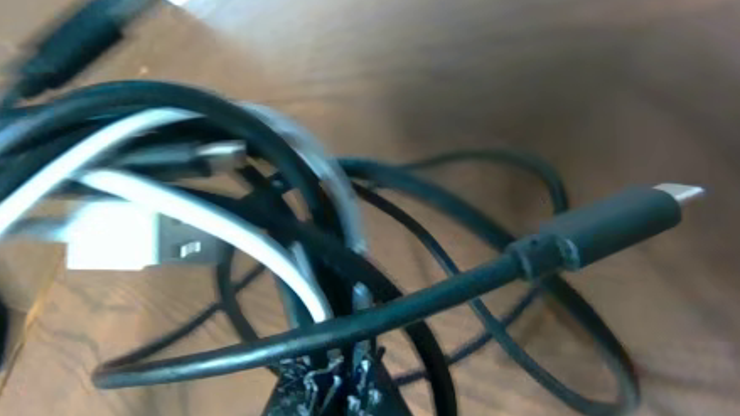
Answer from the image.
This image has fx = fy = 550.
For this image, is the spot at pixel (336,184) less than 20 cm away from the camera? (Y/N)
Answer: Y
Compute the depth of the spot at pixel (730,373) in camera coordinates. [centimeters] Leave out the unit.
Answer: 16.4
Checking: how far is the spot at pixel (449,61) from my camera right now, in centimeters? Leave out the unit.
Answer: 31.9
